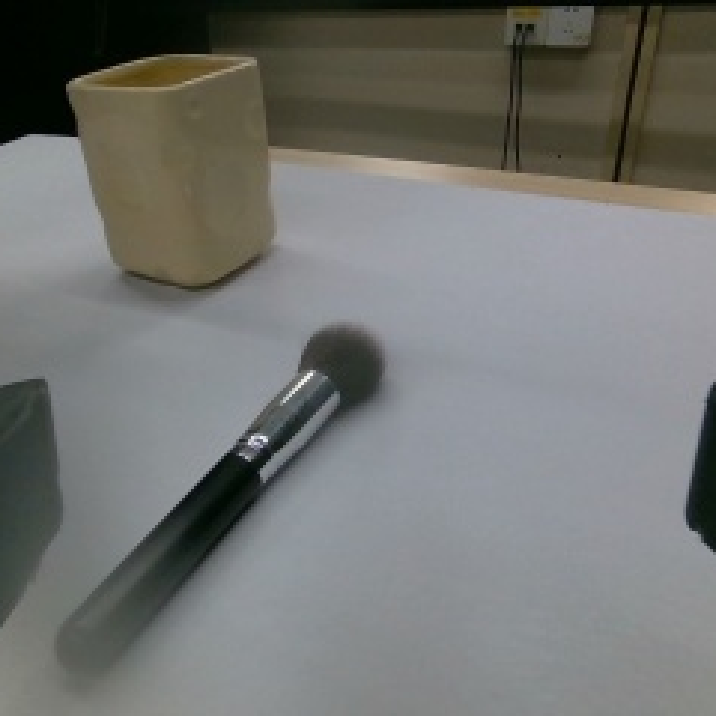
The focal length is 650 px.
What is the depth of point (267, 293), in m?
0.353
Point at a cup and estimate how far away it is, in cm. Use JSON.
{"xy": [171, 108], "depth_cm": 30.3}
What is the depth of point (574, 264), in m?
0.352
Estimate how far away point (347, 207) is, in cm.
44.7
